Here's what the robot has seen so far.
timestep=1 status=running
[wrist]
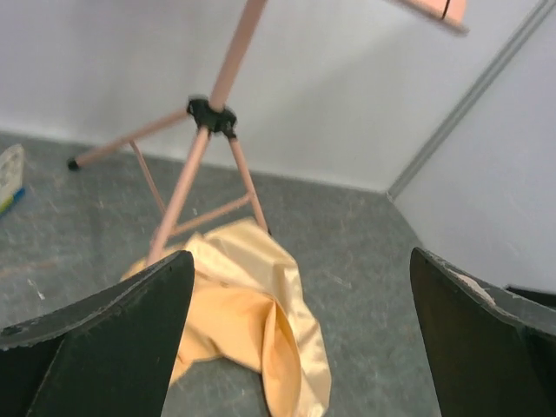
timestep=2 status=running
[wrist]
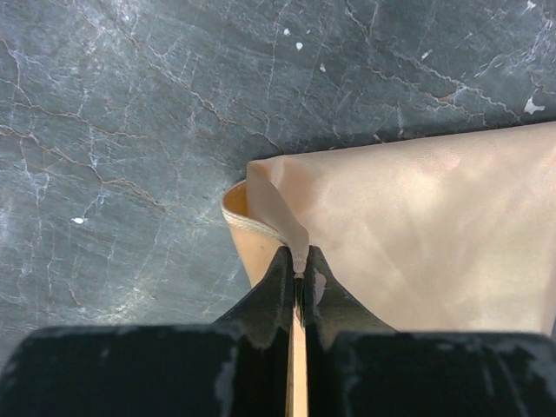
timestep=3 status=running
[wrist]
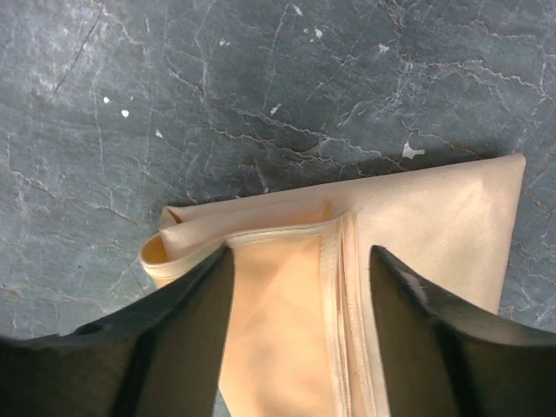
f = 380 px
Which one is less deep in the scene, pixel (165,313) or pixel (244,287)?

pixel (165,313)

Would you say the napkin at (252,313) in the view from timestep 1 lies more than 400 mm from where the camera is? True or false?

true

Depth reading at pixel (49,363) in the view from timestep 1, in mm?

68 mm

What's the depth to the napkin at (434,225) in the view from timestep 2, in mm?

201 mm

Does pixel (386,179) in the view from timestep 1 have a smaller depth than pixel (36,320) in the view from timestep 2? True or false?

false

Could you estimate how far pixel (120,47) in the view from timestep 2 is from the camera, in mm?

152 mm

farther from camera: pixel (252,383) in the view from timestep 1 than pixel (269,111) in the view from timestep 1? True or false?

false

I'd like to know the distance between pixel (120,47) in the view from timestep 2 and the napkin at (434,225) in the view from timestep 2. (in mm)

173 mm

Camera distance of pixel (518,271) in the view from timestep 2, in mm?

218 mm

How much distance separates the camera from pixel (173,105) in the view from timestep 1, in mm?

750 mm

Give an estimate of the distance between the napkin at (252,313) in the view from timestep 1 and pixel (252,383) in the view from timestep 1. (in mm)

96 mm

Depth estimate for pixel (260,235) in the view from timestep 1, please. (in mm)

711 mm

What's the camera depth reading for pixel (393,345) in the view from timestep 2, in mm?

32 mm

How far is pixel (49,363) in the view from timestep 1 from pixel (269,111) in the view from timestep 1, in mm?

797 mm

